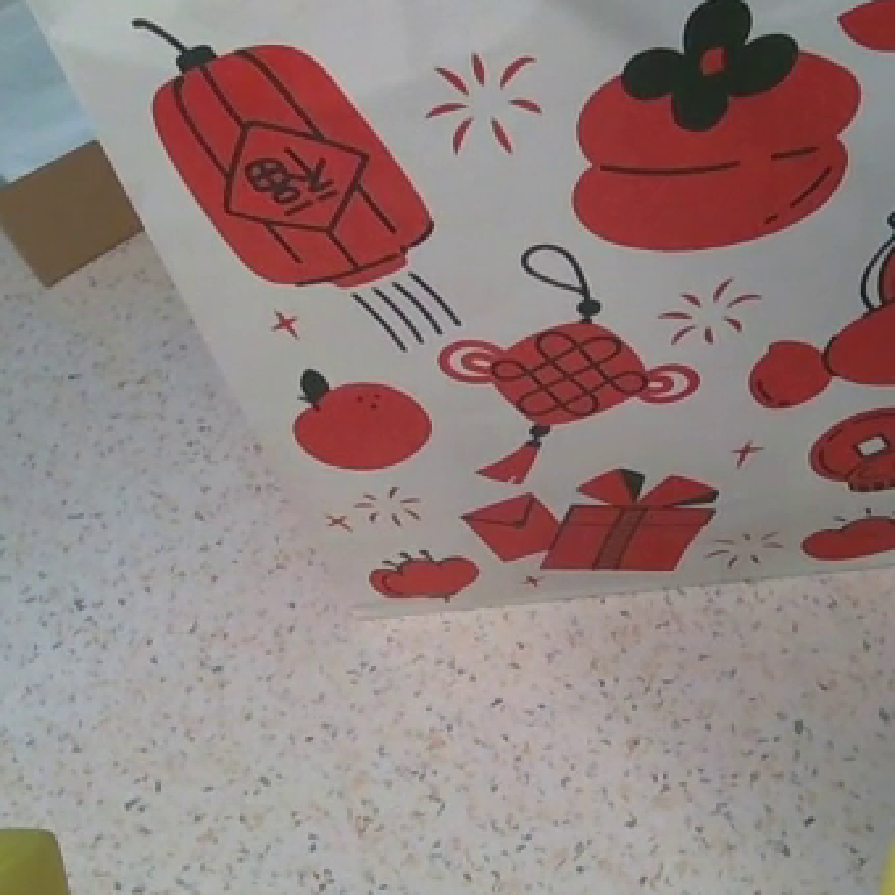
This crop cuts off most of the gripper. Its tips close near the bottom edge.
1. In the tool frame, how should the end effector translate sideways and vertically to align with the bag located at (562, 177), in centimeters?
Go 1.9 centimeters to the right and 3.8 centimeters up.
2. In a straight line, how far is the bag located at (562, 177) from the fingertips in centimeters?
I'd put it at 15.3 centimeters.
